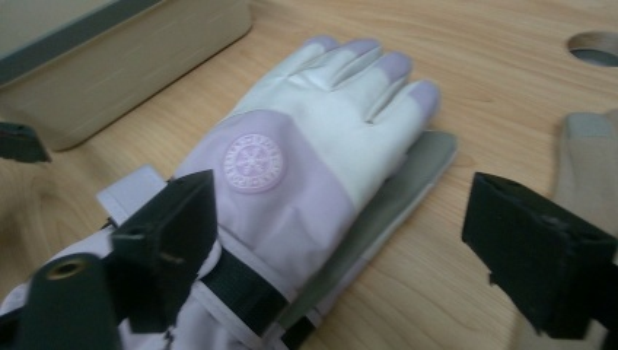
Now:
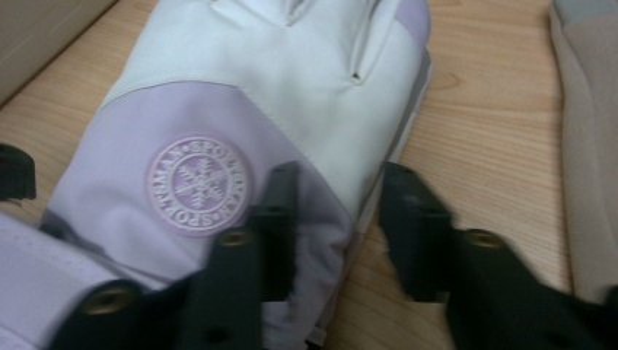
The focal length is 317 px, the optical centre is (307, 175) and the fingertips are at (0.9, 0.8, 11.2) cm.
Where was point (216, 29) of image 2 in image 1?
[287, 89]
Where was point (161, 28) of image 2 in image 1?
[259, 87]
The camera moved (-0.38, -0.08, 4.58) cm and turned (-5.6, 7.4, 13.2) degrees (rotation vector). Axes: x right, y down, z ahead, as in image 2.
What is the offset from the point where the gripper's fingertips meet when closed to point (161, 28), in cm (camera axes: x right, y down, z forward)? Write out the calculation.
Same point in image 1: (259, 87)
Lens distortion: small
With the camera's turn undone = (259, 87) rotated by (5.6, -7.4, -13.2) degrees = (190, 69)
Disparity in y = 69 − 28 = 41 px
Pixels from centre = 69 − 175 = -106 px
Depth = (focal length × move down − pixels from centre × move ahead) / disparity = (317 × (-0.08) − (-106) × 4.58) / 41 = (-25.36 − (-485.48)) / 41 = 460.12 / 41 = 11.2 cm
Right of the camera = (x − centre x) × depth / focal length = (161 − 307) × 11.2 / 317 = -5.2 cm
Down from the camera = (y − centre y) × depth / focal length = (28 − 175) × 11.2 / 317 = -5.2 cm
Offset = (right, down, depth) − fingertips = (-5.2, -5.2, 11.2) − (0.9, 0.8, 11.2) = (-6.1, -6.0, 0.0) cm
Between the fingers? no
